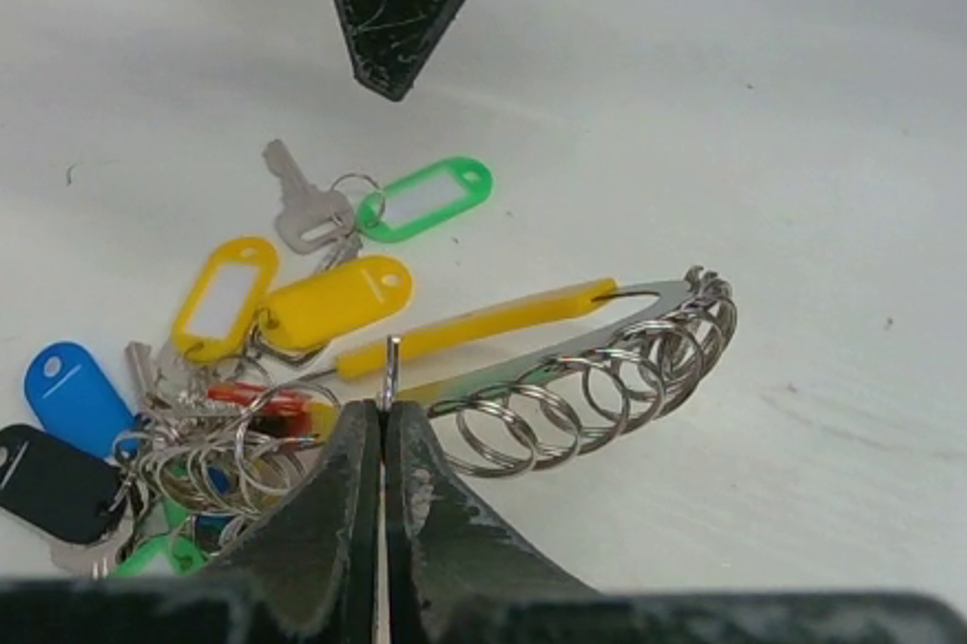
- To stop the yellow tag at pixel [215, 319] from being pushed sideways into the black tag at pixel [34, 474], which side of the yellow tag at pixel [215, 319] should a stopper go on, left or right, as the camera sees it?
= left
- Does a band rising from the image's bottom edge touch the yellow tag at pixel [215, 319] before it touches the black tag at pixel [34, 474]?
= no
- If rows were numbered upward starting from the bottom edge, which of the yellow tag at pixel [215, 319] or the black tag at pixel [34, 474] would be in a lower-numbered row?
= the black tag
